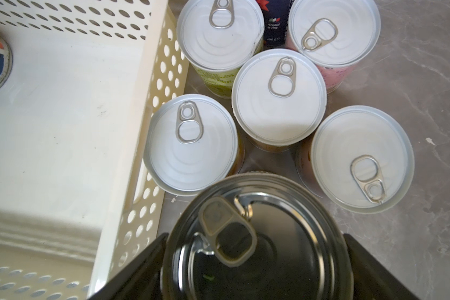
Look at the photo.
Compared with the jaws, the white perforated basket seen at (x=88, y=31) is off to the left.
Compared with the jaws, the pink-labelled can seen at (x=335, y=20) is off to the right.
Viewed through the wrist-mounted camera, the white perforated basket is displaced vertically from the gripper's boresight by ten centimetres up.
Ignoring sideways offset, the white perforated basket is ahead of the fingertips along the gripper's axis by seventeen centimetres.
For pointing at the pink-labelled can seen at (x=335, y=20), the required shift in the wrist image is up.
